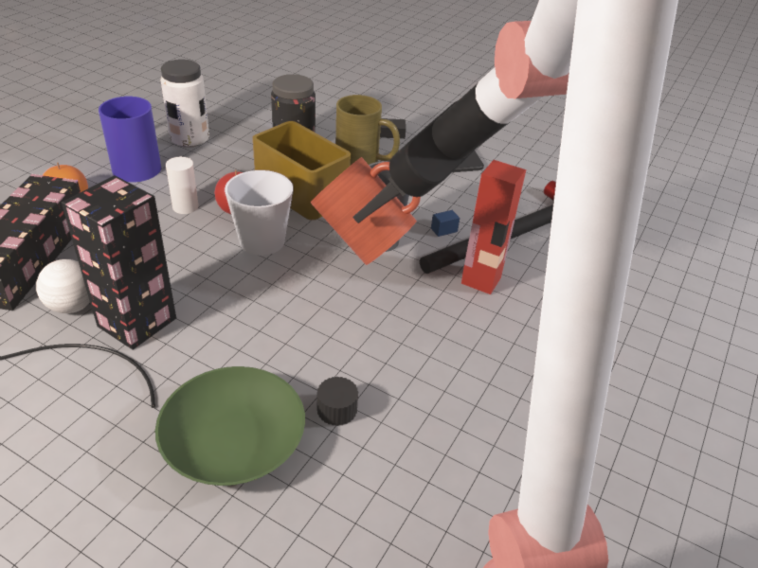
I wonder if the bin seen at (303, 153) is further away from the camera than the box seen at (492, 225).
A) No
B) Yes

B)

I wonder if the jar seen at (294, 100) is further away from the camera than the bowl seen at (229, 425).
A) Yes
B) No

A)

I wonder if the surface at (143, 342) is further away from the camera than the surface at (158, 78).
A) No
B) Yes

A)

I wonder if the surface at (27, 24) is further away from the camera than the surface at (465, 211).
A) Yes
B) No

A)

